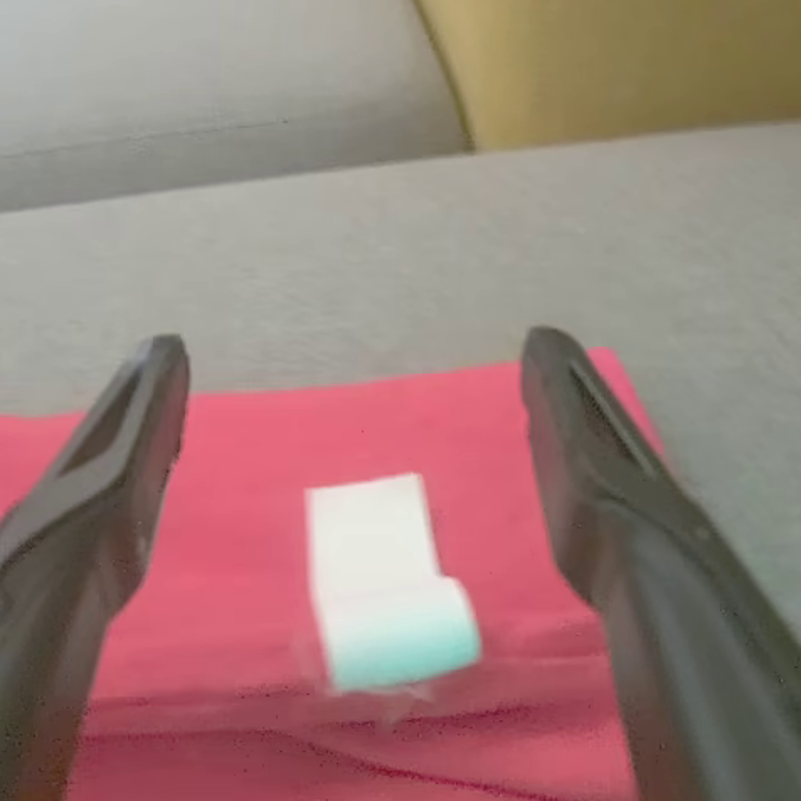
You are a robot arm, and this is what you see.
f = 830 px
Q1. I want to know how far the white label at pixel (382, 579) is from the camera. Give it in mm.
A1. 165 millimeters.

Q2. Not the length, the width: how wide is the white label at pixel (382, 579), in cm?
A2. The white label at pixel (382, 579): about 2.6 centimeters.

